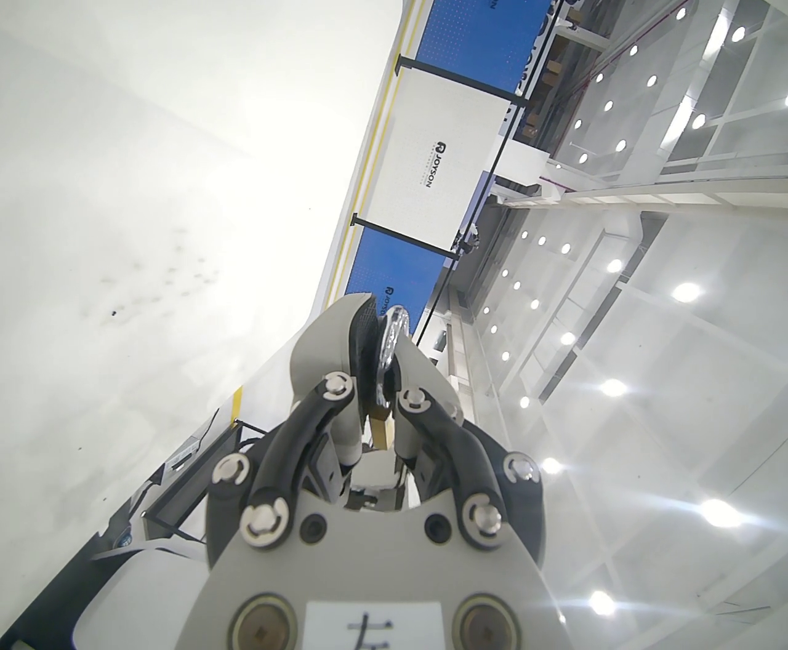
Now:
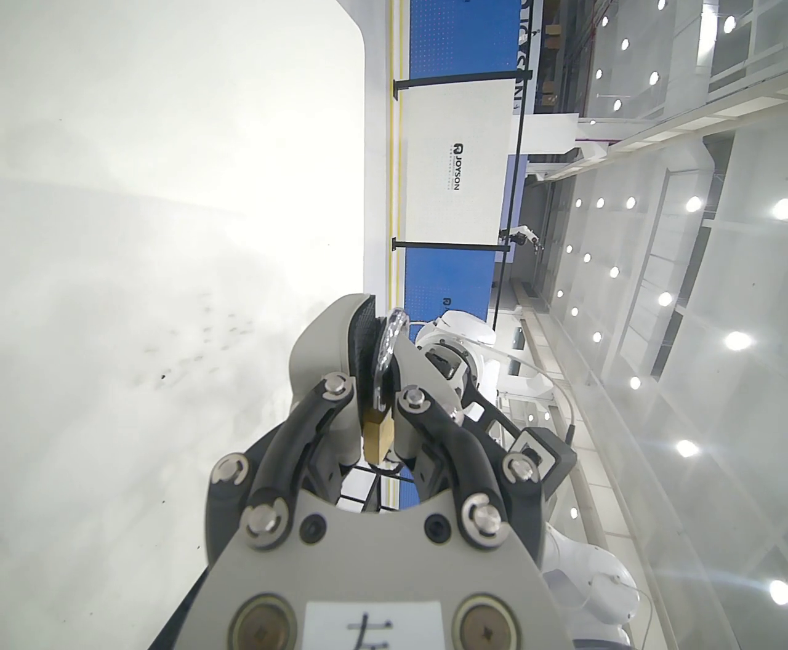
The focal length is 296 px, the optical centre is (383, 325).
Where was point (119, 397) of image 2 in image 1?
[61, 328]
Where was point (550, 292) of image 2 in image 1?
[478, 306]
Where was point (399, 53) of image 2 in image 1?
[412, 31]
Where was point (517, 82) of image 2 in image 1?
[510, 105]
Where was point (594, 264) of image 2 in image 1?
[520, 293]
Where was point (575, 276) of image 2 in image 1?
[502, 298]
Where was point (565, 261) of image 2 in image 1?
[498, 282]
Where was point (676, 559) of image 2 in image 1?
hidden
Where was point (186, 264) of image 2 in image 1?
[171, 192]
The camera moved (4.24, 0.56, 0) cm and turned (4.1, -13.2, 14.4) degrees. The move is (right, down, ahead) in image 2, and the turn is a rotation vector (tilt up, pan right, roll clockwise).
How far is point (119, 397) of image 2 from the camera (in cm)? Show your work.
Match in image 1: (61, 328)
Lens distortion: too large to triangulate
Depth by eye ~ 18.7 cm
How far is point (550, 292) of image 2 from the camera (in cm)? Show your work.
Match in image 1: (478, 306)
Lens distortion: small
Corrected for the turn = (478, 306) rotated by (-4.1, 13.2, -14.4) degrees = (553, 292)
Parallax in x = 553 - 550 = 3 px, too small to triangulate
Depth by eye ~ 719.7 cm
